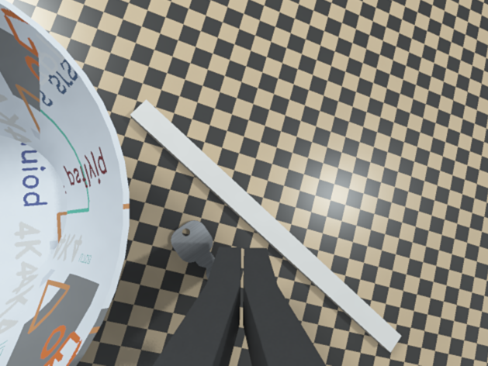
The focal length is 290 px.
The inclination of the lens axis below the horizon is 77 deg.
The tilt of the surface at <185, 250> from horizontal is 0 deg.
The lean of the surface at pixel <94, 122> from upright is 28 deg.
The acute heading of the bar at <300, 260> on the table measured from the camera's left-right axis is 42 deg.
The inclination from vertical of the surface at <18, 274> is 90 deg.
